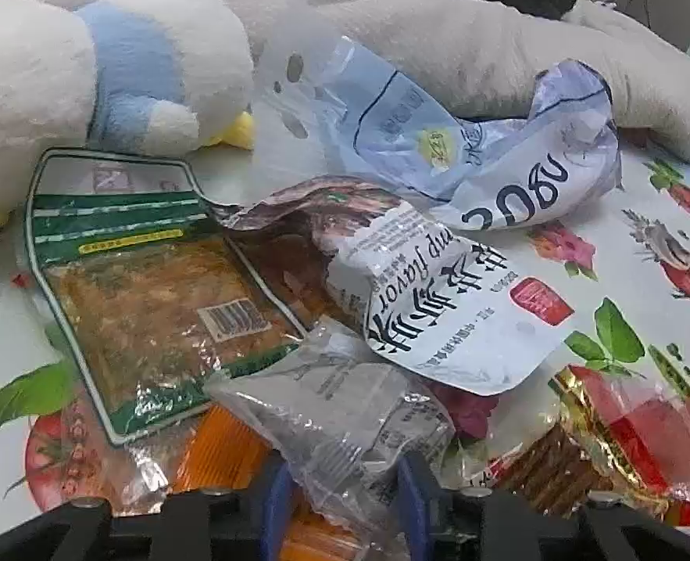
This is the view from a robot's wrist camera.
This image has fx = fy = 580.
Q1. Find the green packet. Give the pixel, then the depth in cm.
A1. (x=161, y=300), 22.6 centimetres

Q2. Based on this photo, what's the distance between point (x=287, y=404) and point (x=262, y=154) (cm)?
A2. About 18.2 centimetres

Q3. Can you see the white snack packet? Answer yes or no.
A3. Yes

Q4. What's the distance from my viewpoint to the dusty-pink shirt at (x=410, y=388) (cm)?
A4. I can't find the dusty-pink shirt in this picture.

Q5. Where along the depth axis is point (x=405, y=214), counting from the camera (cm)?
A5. About 25.0 centimetres

